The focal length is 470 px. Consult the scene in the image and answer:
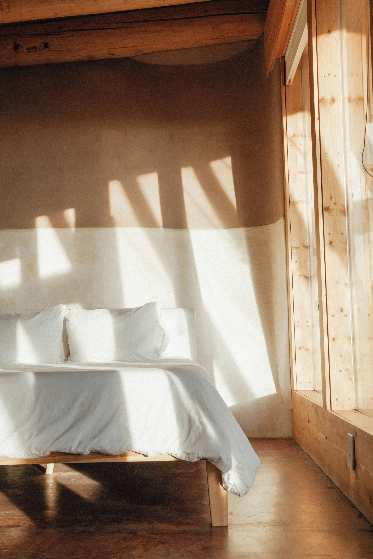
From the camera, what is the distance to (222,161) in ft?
12.4

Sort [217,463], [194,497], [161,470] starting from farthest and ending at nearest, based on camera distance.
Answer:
1. [161,470]
2. [194,497]
3. [217,463]

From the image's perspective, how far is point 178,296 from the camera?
3.73 meters

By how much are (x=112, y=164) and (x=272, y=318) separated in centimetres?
181

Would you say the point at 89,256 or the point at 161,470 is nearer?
the point at 161,470

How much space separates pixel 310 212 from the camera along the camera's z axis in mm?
3364

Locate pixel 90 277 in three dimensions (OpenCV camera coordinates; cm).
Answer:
(-78, -1, 379)

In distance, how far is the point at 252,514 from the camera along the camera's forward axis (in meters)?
2.04

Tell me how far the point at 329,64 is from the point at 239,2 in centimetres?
157

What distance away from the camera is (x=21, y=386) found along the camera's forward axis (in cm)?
195

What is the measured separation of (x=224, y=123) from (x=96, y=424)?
273 centimetres

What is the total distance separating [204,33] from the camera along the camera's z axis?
3707 millimetres

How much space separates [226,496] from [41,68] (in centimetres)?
365

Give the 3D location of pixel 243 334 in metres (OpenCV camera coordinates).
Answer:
(0.44, 0.43, 3.65)

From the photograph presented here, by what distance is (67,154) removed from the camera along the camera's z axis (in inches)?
153

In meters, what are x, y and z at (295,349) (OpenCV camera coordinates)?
(0.80, 0.52, 3.44)

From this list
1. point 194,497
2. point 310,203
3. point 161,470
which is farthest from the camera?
point 310,203

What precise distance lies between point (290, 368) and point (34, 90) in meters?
3.10

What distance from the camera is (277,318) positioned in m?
3.62

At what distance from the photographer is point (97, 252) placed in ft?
12.5

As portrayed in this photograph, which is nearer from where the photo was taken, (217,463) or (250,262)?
(217,463)

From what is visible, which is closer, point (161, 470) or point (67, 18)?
point (161, 470)

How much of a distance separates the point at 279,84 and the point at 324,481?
2.80 metres
